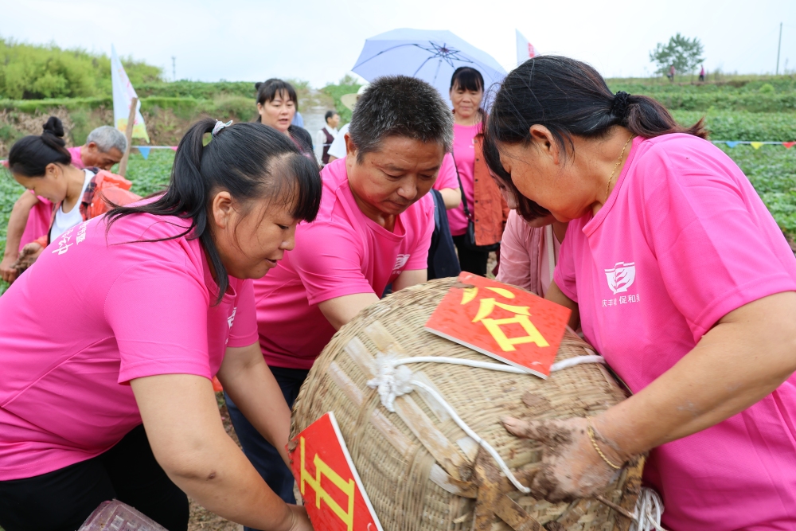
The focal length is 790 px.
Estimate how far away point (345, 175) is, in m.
1.932
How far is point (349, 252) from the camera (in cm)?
179.9
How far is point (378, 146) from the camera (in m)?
1.803
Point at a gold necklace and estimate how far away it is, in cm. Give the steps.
Position in the image: (615, 167)
Endpoints: (603, 204), (630, 135)
Apparent size = √((630 - 603)² + (204 - 135)²) = 74 px
Actual size ≈ 12.2 cm
Distance = focal length · actual size / apparent size = 790 · 12.2 / 74 = 130.2 cm
